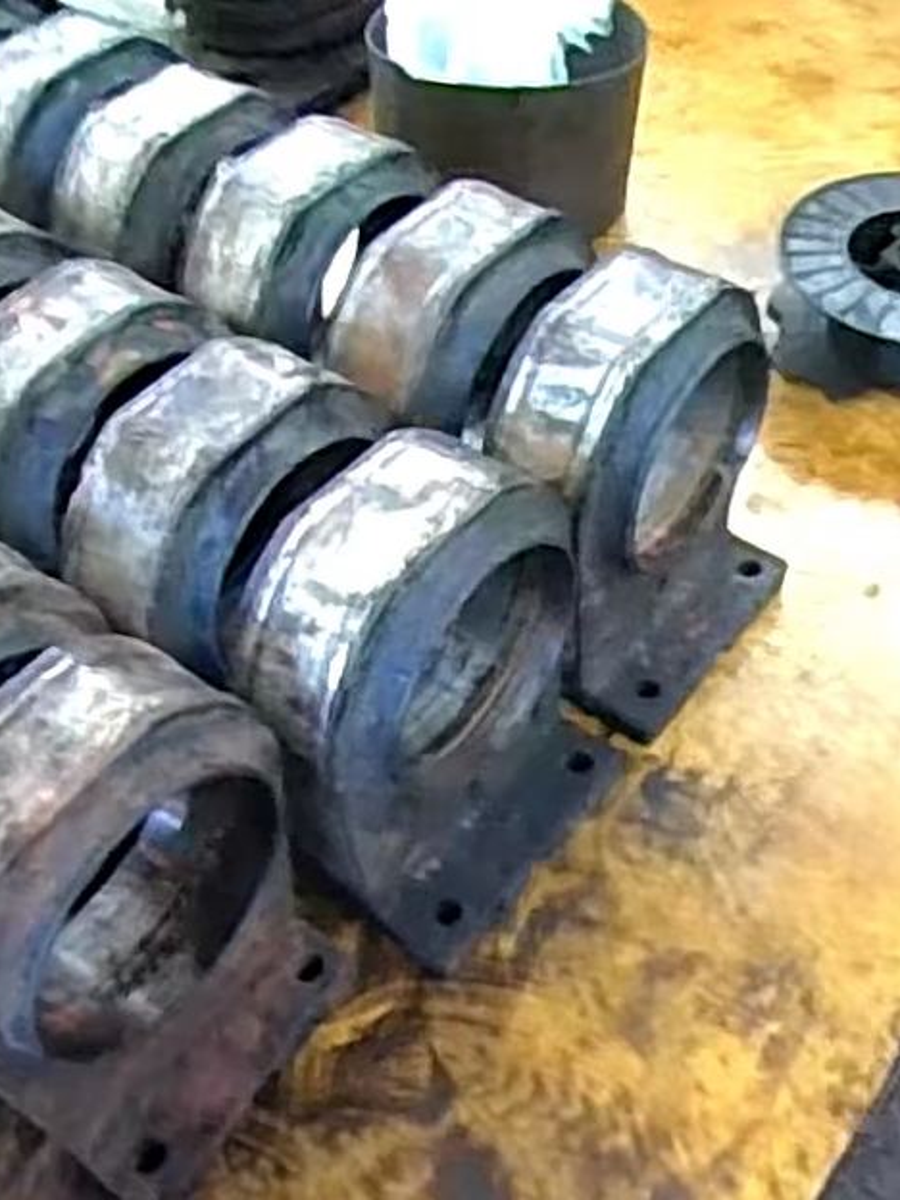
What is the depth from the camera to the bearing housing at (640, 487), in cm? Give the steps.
Opposite edges: (583, 273), (719, 656)
True size across the view ≈ 29.6 cm
Apparent size = √((719 − 583)² + (656 − 273)²) = 406 px
Focal length ≈ 1320 px
Depth = focal length × true size ÷ apparent size = 1320 × 29.6 ÷ 406 = 96.2 cm
